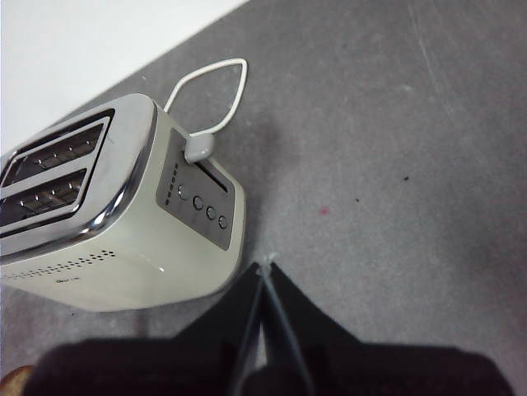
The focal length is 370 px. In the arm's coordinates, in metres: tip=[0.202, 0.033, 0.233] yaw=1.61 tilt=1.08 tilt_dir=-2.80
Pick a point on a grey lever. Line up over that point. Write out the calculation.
Grey lever: at (199, 148)
Spot straight below the gripper: (402, 377)
Error right in the picture ≈ -0.112 m
Error up in the picture ≈ 0.171 m
Picture right, in the arm's axes = (cos(yaw), sin(yaw)) = (cos(1.61), sin(1.61)) = (-0.039, 0.999)
Picture up, in the arm's axes = (-sin(yaw), cos(yaw)) = (-0.999, -0.039)
Move = error right · picture right + error up · picture up = -0.112 · (-0.039, 0.999) + 0.171 · (-0.999, -0.039) = (-0.166, -0.119) m
New position = tip + move = (0.202, 0.033) + (-0.166, -0.119) = (0.036, -0.086) m
Distance to move = √((-0.166)² + (-0.119)²) = 0.204 m
Lined up before moving (within 0.02 m)? 0.204 ≥ 0.02, so no
